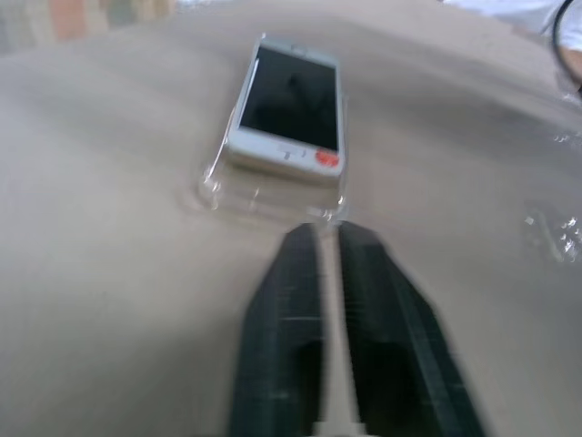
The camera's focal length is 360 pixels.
- Is the surface at (194,171) located more distant from the camera compared to the surface at (265,73)? (yes/no)
- No
- please estimate depth for the surface at (417,336)
- 63 mm
- Check whether the surface at (351,225) lies at a greater depth than the surface at (406,308). (yes/no)
- Yes
- The surface at (265,73) is how far from the surface at (235,127)?
- 63 mm
- What is the depth value of the surface at (212,194)?
- 154 mm
- Estimate the camera's range to the surface at (235,127).
- 170 mm
